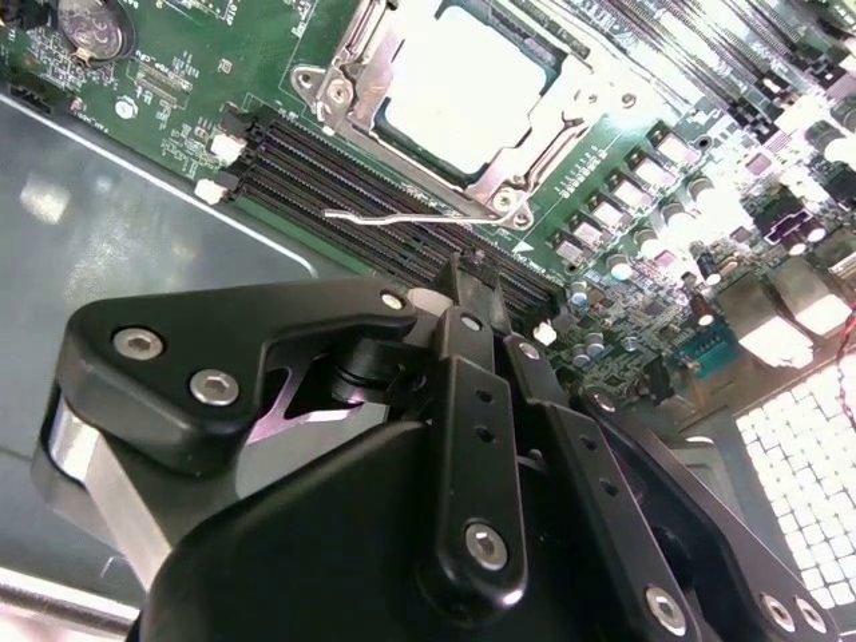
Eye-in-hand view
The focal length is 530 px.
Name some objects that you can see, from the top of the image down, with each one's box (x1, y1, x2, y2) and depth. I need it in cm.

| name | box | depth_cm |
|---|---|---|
| green motherboard | [0, 0, 856, 392] | 16.8 |
| black RAM slot | [602, 0, 741, 111] | 16.6 |
| black RAM slot | [663, 0, 769, 86] | 16.1 |
| black RAM slot | [725, 0, 794, 60] | 15.8 |
| black RAM slot | [229, 112, 559, 329] | 20.1 |

